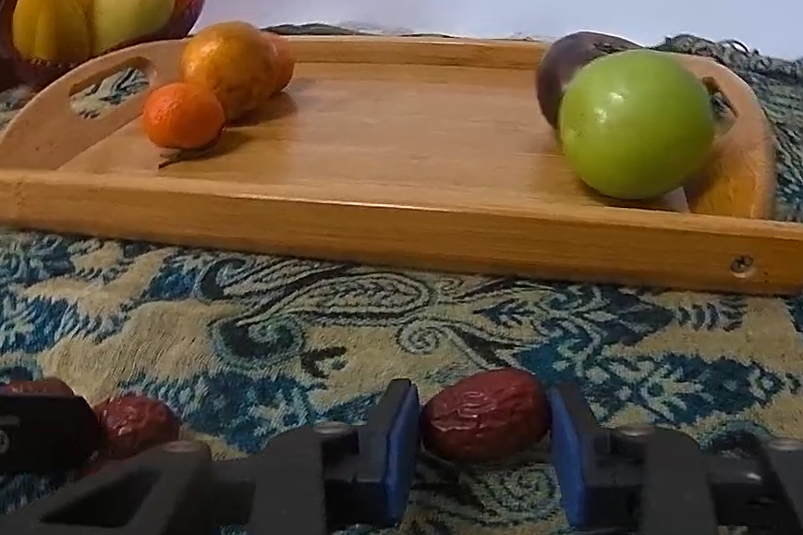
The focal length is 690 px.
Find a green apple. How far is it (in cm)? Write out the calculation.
Position in the image: (634, 110)
Endpoints: (560, 137), (711, 112)
Size in the image = sqrt((711 - 560)**2 + (137 - 112)**2) = 153 px
Real size ~ 5.7 cm
Distance from the camera = focal length * real size / size in the image = 690 * 5.7 / 153 = 25.7 cm
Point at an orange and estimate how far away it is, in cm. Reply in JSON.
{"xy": [182, 115], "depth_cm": 28.7}
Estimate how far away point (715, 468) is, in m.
0.09
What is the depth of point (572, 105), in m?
0.26
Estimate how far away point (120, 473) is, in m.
0.08
